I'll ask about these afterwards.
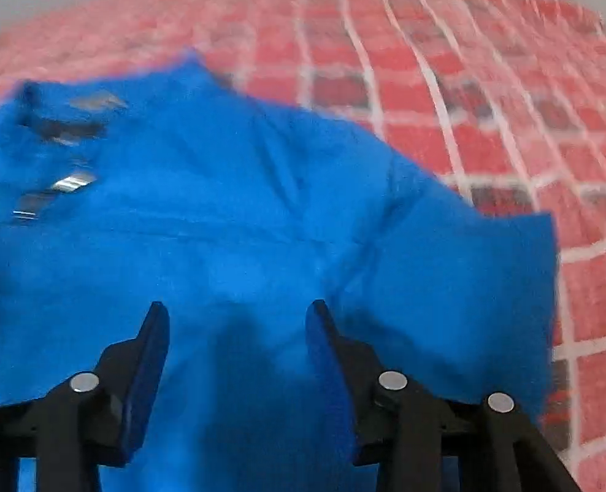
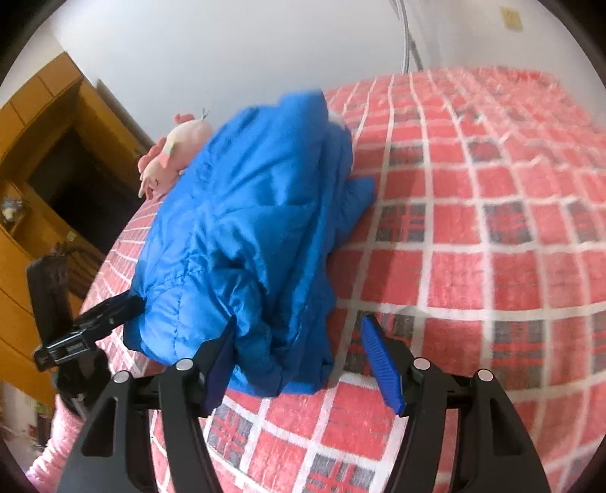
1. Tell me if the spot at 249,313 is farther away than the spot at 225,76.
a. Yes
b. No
b
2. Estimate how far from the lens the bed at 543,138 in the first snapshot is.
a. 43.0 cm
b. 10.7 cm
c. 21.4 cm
c
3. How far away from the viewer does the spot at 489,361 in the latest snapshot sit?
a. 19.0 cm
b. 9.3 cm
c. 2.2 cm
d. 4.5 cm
b
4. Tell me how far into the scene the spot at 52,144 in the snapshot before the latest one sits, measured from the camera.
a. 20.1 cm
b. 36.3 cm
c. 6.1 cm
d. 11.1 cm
a
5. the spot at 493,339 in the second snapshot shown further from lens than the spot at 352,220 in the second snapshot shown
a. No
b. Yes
a
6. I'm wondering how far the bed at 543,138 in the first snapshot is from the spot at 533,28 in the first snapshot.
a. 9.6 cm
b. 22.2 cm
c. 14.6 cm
b
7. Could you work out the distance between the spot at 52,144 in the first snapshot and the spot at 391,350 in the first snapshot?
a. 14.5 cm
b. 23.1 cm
b
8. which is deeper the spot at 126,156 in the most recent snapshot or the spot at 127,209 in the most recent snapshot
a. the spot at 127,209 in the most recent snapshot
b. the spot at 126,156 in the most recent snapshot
a
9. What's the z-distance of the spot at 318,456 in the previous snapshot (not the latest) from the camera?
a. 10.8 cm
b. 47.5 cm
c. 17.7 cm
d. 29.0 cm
a
